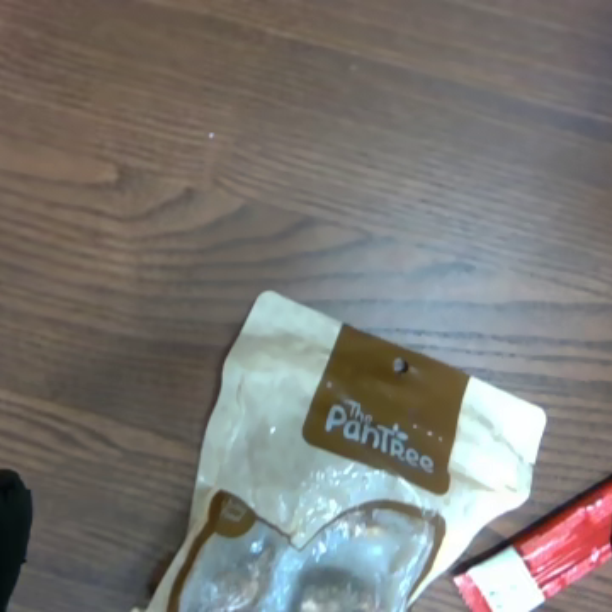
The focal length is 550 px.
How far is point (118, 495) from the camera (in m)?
0.271
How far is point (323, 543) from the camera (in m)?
0.252
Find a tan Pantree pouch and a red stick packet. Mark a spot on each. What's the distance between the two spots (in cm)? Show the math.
Tan Pantree pouch: at (368, 458), depth: about 24.5 cm
Red stick packet: at (560, 549), depth: about 26.6 cm
Gap across the image: about 10.8 cm
Depth gap = 26.6 - 24.5 = 2.1 cm
Total distance = sqrt(gap across the image^2 + depth gap^2) = sqrt(10.8^2 + 2.1^2) = 11.0 cm
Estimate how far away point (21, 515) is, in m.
0.091
